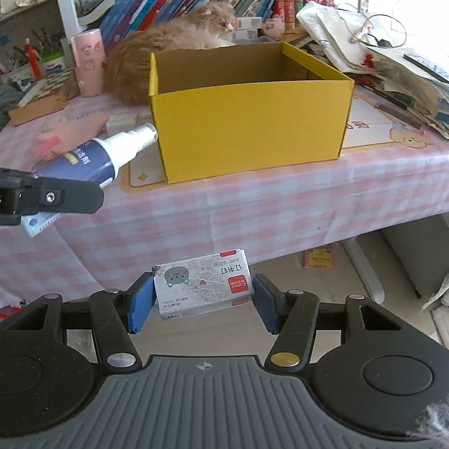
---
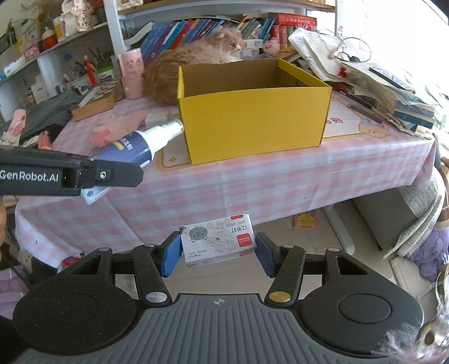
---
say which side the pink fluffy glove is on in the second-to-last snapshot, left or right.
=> left
